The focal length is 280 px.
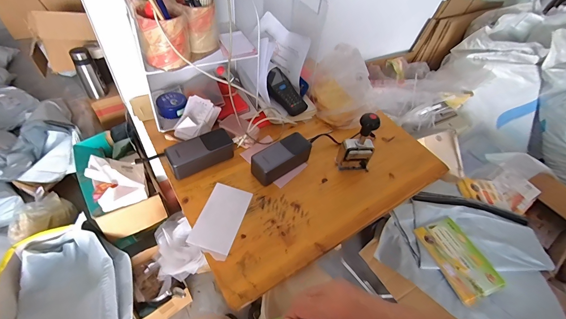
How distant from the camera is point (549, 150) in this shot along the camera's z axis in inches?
49.72

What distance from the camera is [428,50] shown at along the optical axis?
5.058 ft

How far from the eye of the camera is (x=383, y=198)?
58.1cm

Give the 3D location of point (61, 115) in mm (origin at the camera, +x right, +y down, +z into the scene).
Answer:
(-846, -167, 1051)

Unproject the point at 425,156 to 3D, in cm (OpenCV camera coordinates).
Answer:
(33.9, -0.8, 66.5)

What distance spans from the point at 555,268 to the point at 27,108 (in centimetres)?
205.3

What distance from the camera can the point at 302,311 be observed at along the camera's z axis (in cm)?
27.5

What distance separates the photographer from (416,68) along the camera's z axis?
1428 millimetres

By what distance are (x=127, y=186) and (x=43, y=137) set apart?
50.3 centimetres

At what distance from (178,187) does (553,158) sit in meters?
1.584

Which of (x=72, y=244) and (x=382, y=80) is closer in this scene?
(x=72, y=244)

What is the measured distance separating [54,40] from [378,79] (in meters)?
1.348

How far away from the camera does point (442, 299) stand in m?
0.716

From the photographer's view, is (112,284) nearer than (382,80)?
Yes

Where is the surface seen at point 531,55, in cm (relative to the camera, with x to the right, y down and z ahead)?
(108.9, -45.6, 123.5)

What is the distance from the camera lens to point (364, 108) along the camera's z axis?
25.03 inches

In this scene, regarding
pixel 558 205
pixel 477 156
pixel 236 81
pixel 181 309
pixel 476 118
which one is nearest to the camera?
pixel 236 81

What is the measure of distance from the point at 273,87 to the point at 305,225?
1.189 feet

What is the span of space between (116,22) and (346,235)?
0.612m

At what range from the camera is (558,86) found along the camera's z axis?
1.185m

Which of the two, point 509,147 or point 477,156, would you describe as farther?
point 509,147

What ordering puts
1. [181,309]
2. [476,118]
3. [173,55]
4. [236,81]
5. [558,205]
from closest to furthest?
[173,55]
[236,81]
[181,309]
[558,205]
[476,118]

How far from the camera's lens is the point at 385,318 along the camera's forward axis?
275 millimetres
